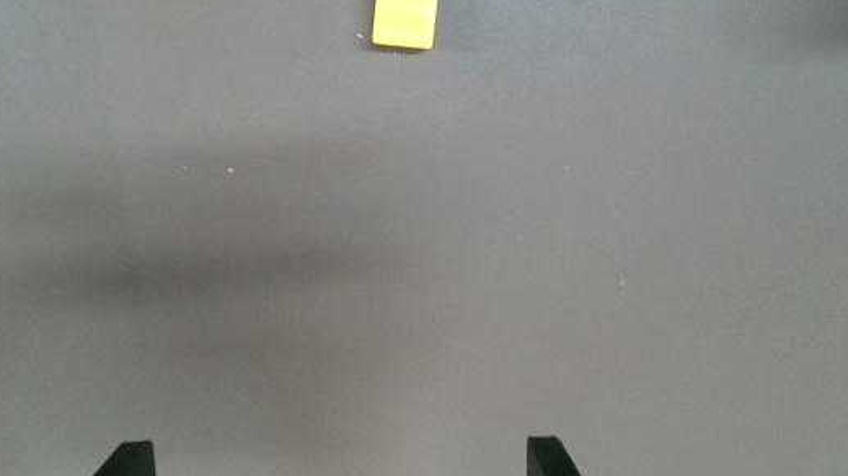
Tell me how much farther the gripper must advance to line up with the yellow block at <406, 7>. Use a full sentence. In the pointing direction, the distance still to close between the jaws and the yellow block at <406, 7> is 0.368 m.
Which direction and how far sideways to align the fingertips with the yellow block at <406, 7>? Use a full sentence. The side-to-side move that centers the gripper on the yellow block at <406, 7> is 0.033 m to the right.
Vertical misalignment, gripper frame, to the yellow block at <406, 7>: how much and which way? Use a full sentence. Measured in the wrist cam image, the yellow block at <406, 7>'s vertical distance from the end effector's aim line is 0.191 m up.
